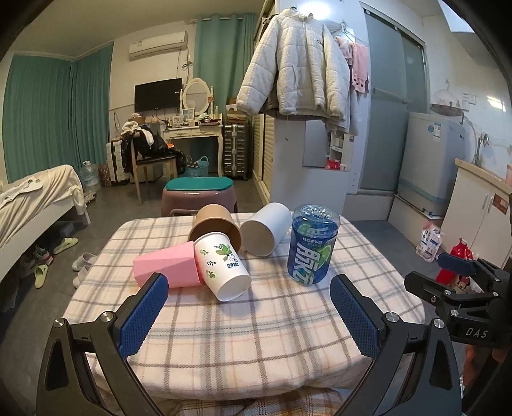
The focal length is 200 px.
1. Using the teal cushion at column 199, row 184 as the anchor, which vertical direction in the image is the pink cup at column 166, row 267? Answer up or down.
down
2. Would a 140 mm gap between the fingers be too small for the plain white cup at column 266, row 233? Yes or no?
no
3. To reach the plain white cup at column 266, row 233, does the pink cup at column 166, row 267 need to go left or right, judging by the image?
right
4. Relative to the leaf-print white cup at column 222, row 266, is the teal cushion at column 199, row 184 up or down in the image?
up
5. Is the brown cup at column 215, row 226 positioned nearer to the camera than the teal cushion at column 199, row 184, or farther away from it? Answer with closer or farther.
closer
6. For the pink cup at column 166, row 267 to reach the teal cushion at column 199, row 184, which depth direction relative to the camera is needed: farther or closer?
farther
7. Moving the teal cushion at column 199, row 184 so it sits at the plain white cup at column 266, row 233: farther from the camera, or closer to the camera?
closer
